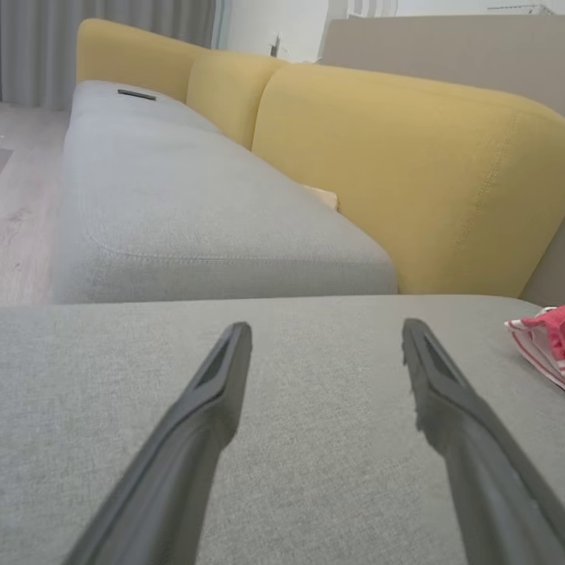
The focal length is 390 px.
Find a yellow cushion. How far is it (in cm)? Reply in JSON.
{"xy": [447, 159], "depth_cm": 72.1}
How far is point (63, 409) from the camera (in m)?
0.211
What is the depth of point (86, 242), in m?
0.511
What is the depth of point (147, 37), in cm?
226.4
